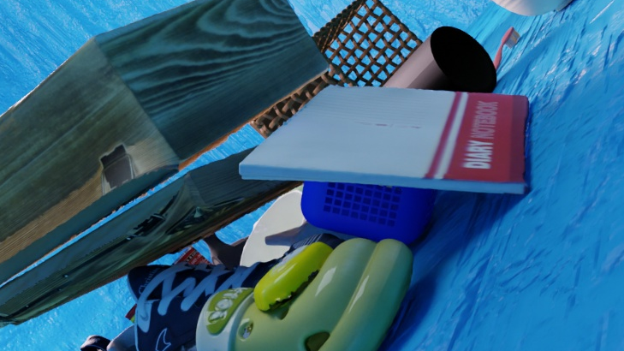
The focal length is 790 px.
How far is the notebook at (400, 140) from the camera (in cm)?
49.7
